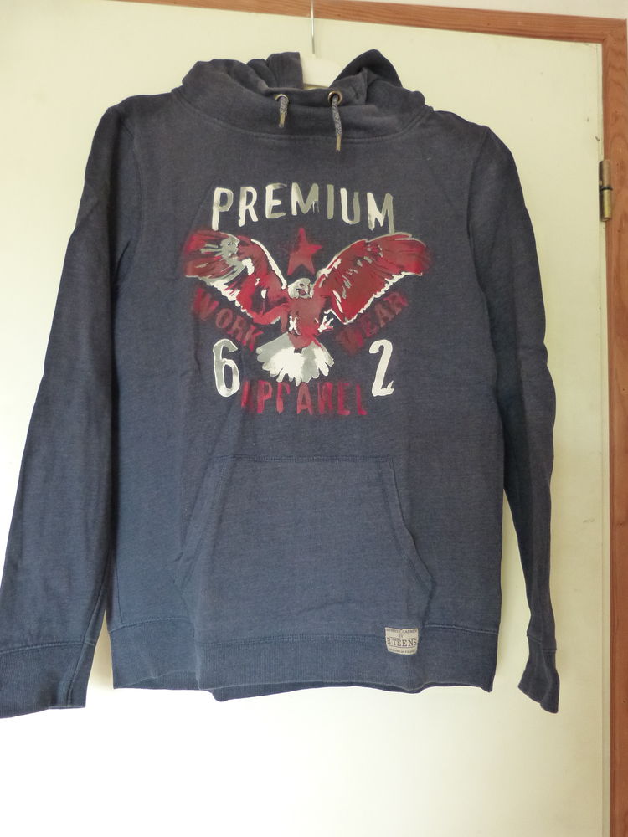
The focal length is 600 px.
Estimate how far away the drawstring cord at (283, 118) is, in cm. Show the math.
Endpoints: (278, 122), (341, 122)
Actual size ≈ 7.6 cm
Size in pixels = 341 - 278 = 63 px
Depth = focal length * actual size / size in pixels = 600 * 7.6 / 63 = 72.4 cm
